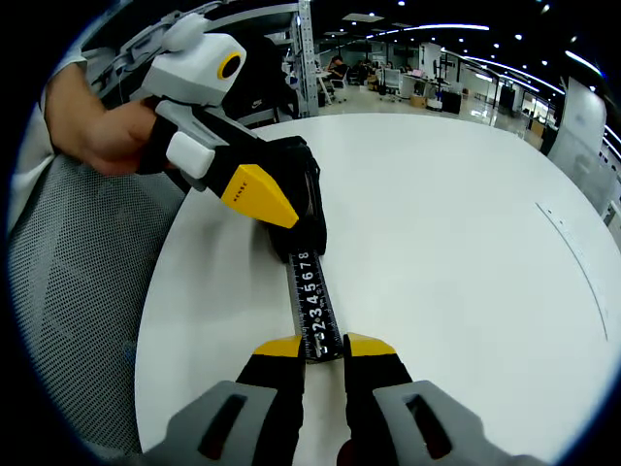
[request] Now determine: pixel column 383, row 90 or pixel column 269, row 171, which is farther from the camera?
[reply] Pixel column 383, row 90
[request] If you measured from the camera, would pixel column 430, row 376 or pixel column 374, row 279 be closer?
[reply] Pixel column 430, row 376
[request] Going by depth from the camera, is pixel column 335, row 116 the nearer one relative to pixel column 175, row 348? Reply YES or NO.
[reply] NO
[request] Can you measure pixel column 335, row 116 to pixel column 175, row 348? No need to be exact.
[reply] 0.57 m
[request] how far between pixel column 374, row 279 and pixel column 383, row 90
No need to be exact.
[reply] 5.45 m
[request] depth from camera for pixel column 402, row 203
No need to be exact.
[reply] 0.22 m
